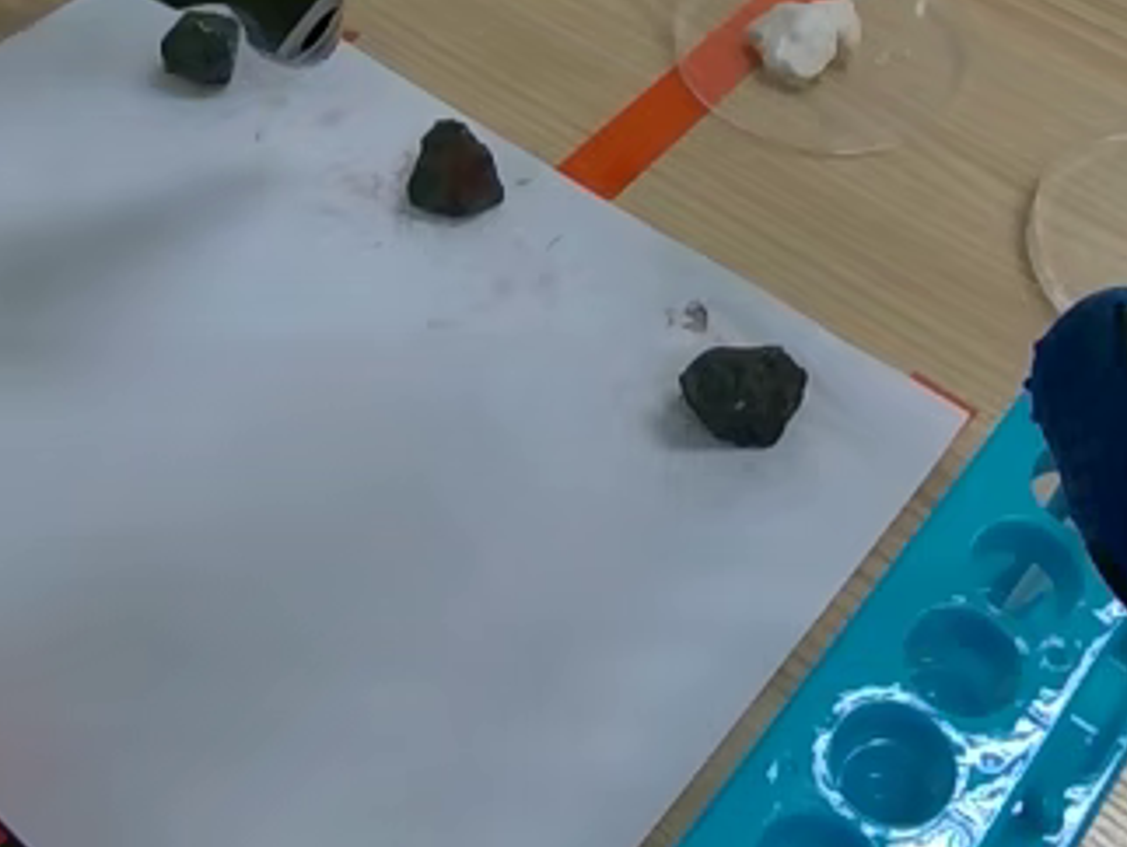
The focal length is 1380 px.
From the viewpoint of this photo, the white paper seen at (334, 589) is 307 millimeters away.
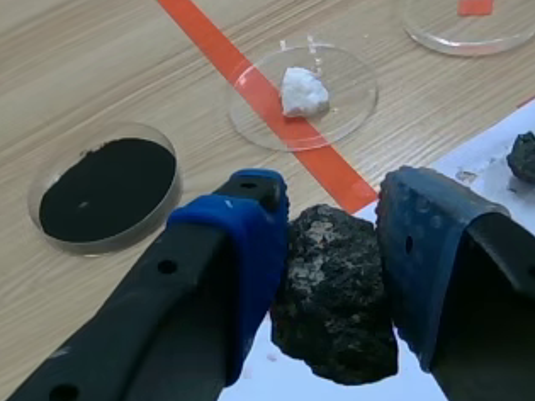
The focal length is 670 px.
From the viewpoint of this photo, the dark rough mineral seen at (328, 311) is 138 millimeters away.
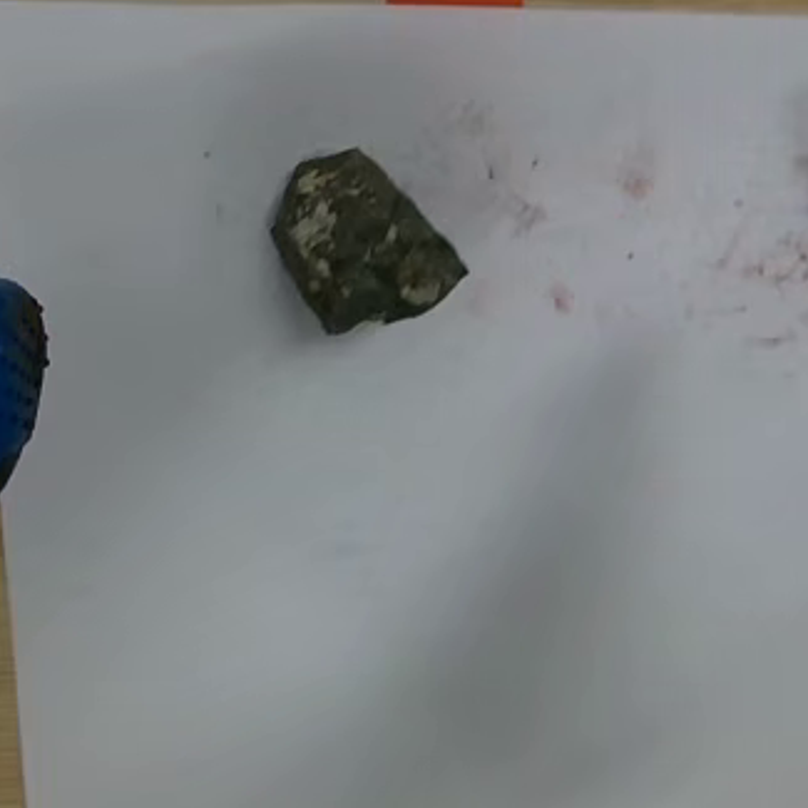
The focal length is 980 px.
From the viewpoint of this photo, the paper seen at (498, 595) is 169 millimeters away.
